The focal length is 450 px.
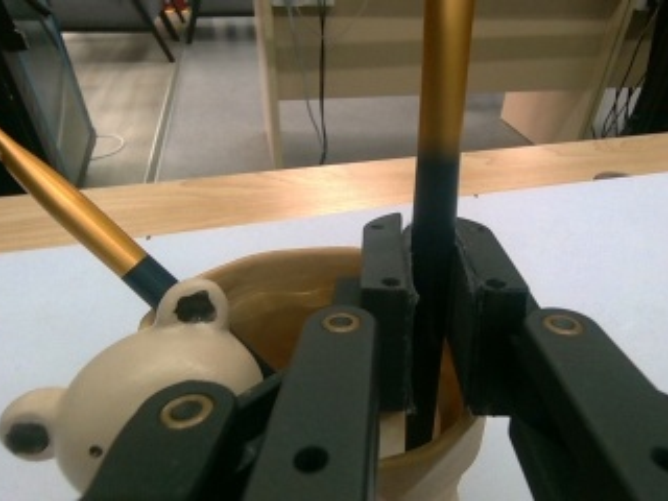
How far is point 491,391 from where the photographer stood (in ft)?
0.253

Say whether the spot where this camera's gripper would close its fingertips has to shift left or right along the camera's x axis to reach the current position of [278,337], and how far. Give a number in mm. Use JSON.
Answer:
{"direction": "left", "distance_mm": 36}

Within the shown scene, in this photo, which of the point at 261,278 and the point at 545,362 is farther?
the point at 261,278

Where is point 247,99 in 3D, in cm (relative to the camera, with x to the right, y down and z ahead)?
(-45.0, -79.9, 242.9)

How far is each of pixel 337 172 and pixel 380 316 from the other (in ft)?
0.956

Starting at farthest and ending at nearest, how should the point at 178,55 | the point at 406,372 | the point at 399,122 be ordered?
the point at 178,55 → the point at 399,122 → the point at 406,372

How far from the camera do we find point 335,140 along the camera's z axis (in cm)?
197.3

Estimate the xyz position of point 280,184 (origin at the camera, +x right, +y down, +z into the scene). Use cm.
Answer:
(-3.9, -4.9, 34.3)

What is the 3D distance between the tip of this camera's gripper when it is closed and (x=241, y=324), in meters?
0.048

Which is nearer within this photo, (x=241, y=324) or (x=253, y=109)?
(x=241, y=324)

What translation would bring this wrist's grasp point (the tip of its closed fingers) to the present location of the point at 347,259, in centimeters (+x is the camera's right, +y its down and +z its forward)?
(-1.7, -0.4, 1.4)

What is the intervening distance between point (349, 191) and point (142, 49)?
339.5 cm

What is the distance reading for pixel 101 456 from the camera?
0.057 m

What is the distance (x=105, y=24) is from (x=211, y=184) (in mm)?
3020

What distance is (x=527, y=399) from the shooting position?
70 mm

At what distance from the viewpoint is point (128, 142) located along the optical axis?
199.7 centimetres

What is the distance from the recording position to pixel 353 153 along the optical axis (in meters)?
1.886

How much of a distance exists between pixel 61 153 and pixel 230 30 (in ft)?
9.025

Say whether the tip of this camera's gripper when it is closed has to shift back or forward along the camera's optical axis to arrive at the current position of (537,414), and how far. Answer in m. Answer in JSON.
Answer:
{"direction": "back", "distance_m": 0.044}

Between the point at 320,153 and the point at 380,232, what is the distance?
184.0 cm

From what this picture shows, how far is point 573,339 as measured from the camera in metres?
0.064

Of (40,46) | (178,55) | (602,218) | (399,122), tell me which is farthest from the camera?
(178,55)

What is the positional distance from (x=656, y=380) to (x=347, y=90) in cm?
139.1

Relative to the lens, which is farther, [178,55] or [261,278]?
[178,55]

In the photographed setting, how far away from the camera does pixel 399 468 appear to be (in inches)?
3.03

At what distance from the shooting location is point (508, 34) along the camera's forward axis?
1.444 metres

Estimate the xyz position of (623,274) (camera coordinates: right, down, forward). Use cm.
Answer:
(15.6, 1.3, 22.9)
